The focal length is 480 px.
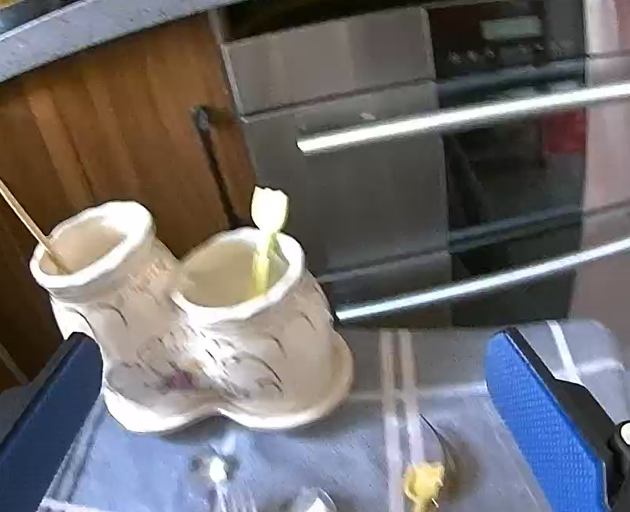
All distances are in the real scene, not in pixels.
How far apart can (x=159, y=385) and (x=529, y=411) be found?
24.6 centimetres

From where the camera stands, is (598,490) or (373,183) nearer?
(598,490)

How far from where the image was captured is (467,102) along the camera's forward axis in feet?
1.532

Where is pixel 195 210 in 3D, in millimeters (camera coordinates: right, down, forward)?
(-132, -50, 517)

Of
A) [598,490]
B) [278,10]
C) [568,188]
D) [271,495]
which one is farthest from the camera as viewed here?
[568,188]

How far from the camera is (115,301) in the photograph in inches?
9.92

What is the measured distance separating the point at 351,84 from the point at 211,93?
138 mm

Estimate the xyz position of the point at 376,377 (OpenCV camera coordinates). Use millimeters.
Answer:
(45, 88, 339)

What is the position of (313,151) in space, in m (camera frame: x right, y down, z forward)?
(-0.002, -0.097, 0.438)

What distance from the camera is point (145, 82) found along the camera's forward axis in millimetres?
429

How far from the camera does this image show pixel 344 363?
32.5cm

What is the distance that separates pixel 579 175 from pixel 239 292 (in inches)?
17.84

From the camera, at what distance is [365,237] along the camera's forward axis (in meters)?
0.553

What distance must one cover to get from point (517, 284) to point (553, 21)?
1.004 feet

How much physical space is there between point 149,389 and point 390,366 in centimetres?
17.0

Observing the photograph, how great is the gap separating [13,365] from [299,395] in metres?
0.597

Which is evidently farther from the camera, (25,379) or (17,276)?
(25,379)

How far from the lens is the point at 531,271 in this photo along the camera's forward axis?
541 millimetres

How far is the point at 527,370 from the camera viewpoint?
0.307 ft

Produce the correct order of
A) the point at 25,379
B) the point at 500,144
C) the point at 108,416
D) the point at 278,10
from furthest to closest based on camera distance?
1. the point at 25,379
2. the point at 500,144
3. the point at 278,10
4. the point at 108,416

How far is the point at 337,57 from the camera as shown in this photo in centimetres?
43.2

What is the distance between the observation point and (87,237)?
29.6 cm

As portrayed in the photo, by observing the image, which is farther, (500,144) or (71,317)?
(500,144)
